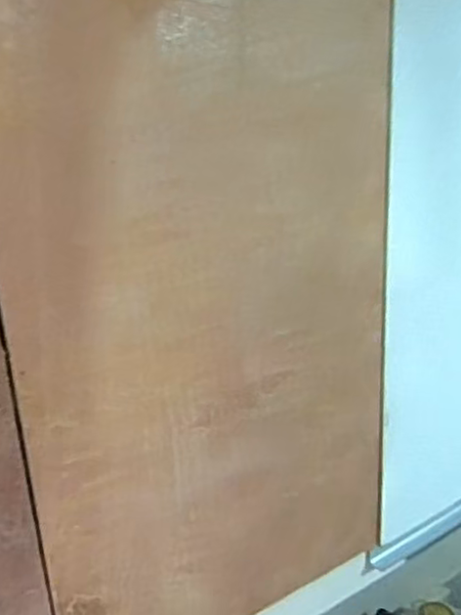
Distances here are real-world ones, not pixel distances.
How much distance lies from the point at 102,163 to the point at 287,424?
31.8cm

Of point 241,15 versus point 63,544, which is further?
point 63,544

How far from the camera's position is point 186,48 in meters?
0.444

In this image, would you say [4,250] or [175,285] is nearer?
[4,250]

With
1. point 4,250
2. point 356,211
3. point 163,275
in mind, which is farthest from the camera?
point 356,211

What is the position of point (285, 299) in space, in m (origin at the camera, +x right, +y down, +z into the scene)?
(0.051, -0.007, 0.563)

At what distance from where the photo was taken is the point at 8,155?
40.5 centimetres

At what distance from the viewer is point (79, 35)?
1.317ft

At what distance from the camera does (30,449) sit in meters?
0.472

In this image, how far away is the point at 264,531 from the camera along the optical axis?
648 mm

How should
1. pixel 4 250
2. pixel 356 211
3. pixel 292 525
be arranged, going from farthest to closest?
pixel 292 525 > pixel 356 211 > pixel 4 250

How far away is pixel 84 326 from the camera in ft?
1.516

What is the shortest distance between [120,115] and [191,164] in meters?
0.070

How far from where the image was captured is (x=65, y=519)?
50.8 centimetres

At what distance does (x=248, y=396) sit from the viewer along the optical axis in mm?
574

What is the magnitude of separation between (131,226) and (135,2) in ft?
0.515

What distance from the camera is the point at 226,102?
0.477 meters

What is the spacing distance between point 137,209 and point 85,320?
3.62 inches

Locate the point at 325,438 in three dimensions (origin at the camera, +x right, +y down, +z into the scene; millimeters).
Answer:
(100, 136, 648)

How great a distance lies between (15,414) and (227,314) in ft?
0.616

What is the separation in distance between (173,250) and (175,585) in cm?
32.8

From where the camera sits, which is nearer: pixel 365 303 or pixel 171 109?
pixel 171 109

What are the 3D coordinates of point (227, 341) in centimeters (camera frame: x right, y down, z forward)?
(-0.3, 3.0, 53.9)
